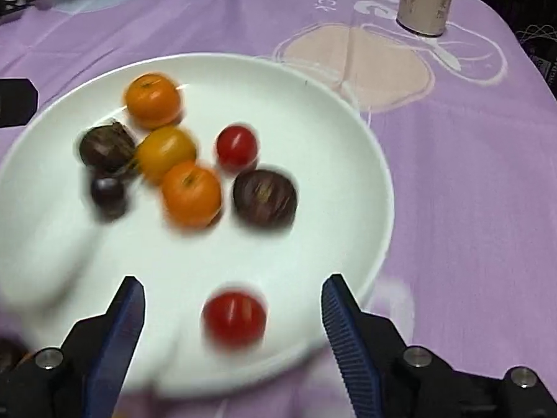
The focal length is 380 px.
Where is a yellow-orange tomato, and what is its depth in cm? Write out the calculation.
Location: (166, 152)
Edges: (139, 169), (190, 134)
Apparent size = sqrt((190 - 139)^2 + (169 - 134)^2) = 62 px
Real size ≈ 3.9 cm
Distance from the camera = focal length * real size / apparent size = 380 * 3.9 / 62 = 23.9 cm
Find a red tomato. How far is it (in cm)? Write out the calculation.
Location: (234, 318)
Edges: (202, 320), (266, 320)
Apparent size = 266 - 202 = 64 px
Real size ≈ 2.9 cm
Distance from the camera = focal length * real size / apparent size = 380 * 2.9 / 64 = 17.2 cm
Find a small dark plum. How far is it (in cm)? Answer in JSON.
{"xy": [108, 194], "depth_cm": 22.4}
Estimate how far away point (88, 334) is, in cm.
8.6
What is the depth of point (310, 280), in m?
0.20
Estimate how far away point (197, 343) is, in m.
0.19
